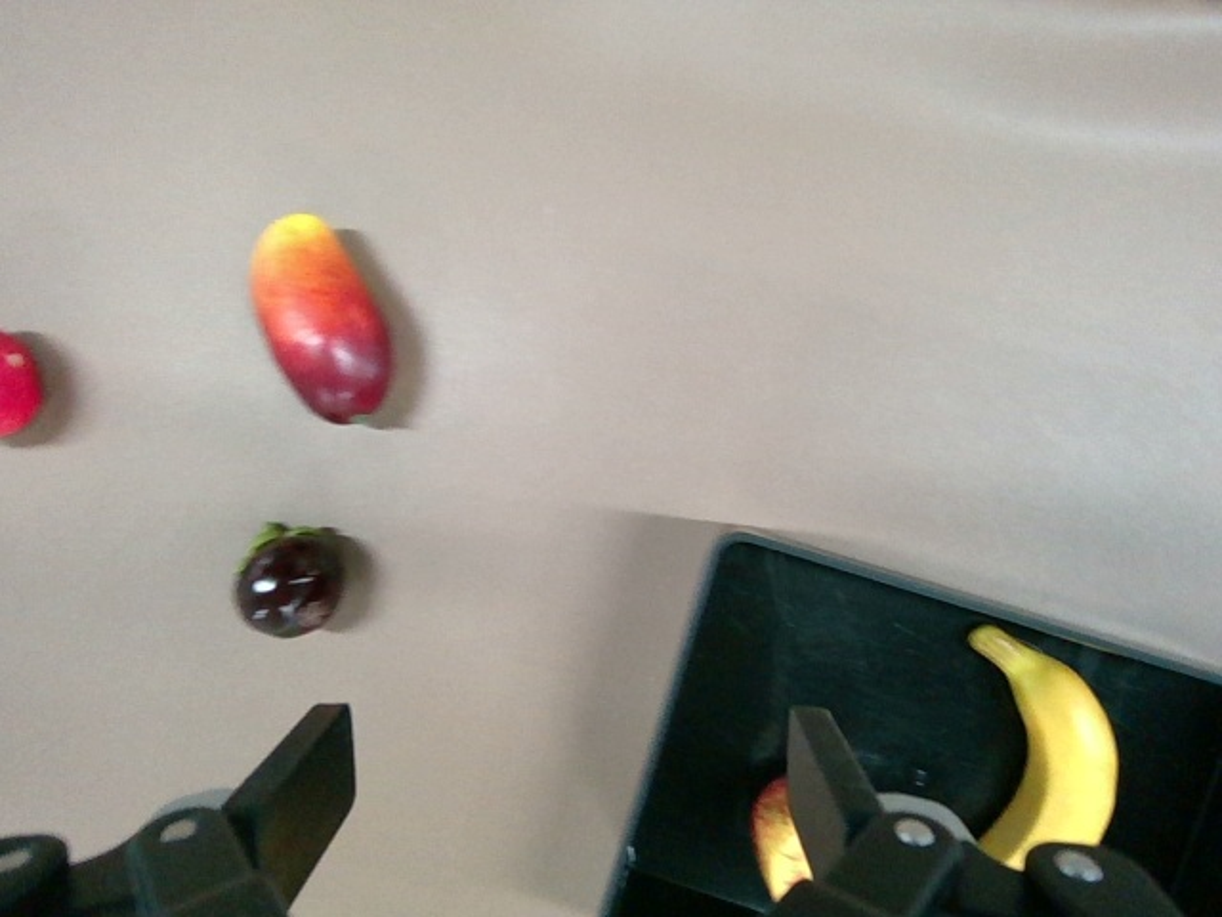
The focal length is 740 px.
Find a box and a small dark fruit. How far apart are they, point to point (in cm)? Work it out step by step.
Box: pixel (860, 642), depth ≈ 42.5 cm
Small dark fruit: pixel (291, 583), depth ≈ 41.6 cm
Difference across the image ≈ 32.6 cm
Depth difference = 42.5 - 41.6 = 0.9 cm
Straight-line distance = √(difference across the image² + depth difference²) = √(32.6² + 0.9²) = 32.6 cm
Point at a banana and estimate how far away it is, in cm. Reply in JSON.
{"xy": [1062, 746], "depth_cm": 38.3}
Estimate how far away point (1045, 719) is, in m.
0.39
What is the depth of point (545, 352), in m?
0.44
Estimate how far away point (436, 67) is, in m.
0.44
